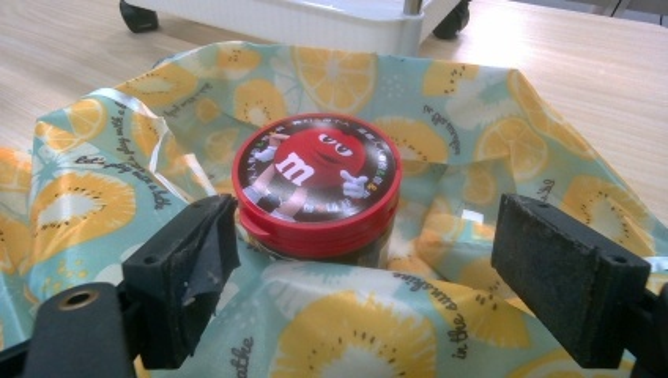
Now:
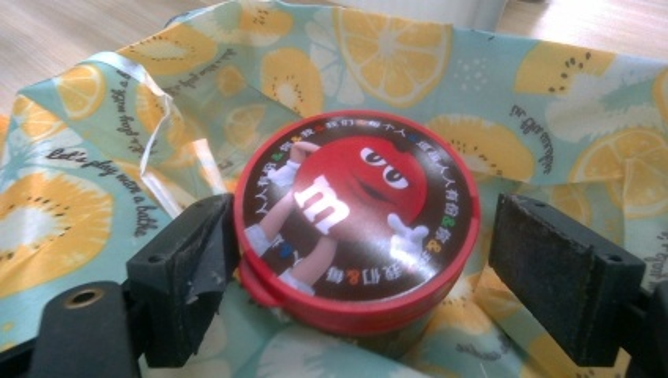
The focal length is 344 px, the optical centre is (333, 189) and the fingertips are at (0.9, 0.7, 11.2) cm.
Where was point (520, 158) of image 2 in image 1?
[436, 144]
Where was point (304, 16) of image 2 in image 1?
[269, 53]
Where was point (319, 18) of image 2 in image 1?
[280, 53]
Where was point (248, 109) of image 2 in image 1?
[223, 132]
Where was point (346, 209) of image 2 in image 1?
[312, 170]
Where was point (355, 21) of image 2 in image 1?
[307, 54]
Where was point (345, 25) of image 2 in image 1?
[301, 58]
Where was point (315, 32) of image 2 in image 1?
[278, 65]
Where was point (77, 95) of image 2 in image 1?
[84, 121]
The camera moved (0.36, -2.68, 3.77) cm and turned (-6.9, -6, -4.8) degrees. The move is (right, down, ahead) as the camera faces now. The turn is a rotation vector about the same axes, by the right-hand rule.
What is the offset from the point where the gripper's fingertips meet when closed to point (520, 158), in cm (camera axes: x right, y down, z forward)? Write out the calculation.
Match in image 1: (436, 144)
Lens distortion: small
With the camera's turn undone = (436, 144) rotated by (6.9, 6, 4.8) degrees = (485, 109)
Parallax in y = 109 − 158 = -49 px
Pixels from centre = 109 − 189 = -80 px
Depth = (focal length × move down − pixels from centre × move ahead) / parallax = (344 × (-2.68) − (-80) × 3.77) / (-49) = (-921.92 − (-301.6)) / (-49) = -620.32 / (-49) = 12.7 cm
Right of the camera = (x − centre x) × depth / focal length = (520 − 333) × 12.7 / 344 = 6.9 cm
Down from the camera = (y − centre y) × depth / focal length = (158 − 189) × 12.7 / 344 = -1.1 cm
From the fingertips = (right, down, depth) − fingertips = (6.9, -1.1, 12.7) − (0.9, 0.7, 11.2) = (6.0, -1.8, 1.5) cm
Would the fingertips close on that exact spot? no
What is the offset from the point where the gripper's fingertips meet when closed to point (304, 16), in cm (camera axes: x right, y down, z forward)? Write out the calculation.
Match in image 1: (269, 53)
Lens distortion: small
With the camera's turn undone = (269, 53) rotated by (6.9, 6, 4.8) degrees = (317, 1)
Parallax in y = 1 − 16 = -15 px
Pixels from centre = 1 − 189 = -188 px
Depth = (focal length × move down − pixels from centre × move ahead) / parallax = (344 × (-2.68) − (-188) × 3.77) / (-15) = (-921.92 − (-708.76)) / (-15) = -213.16 / (-15) = 14.2 cm
Right of the camera = (x − centre x) × depth / focal length = (304 − 333) × 14.2 / 344 = -1.2 cm
Down from the camera = (y − centre y) × depth / focal length = (16 − 189) × 14.2 / 344 = -7.1 cm
From the fingertips = (right, down, depth) − fingertips = (-1.2, -7.1, 14.2) − (0.9, 0.7, 11.2) = (-2.1, -7.8, 3.0) cm
Would the fingertips close on that exact spot? no
